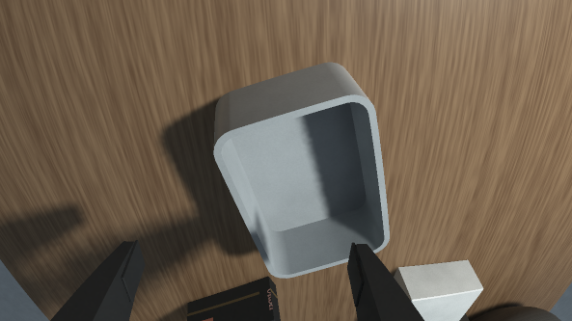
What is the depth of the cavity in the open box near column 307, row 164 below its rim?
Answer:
~3.3 centimeters.
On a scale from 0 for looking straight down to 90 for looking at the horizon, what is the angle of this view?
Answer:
~36°.
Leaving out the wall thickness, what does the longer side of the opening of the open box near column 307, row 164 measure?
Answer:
~9.1 centimeters.
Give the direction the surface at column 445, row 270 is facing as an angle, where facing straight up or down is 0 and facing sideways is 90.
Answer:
~90°.
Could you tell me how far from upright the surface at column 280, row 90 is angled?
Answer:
~0°.
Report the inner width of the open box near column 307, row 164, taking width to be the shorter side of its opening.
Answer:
~6.0 centimeters.
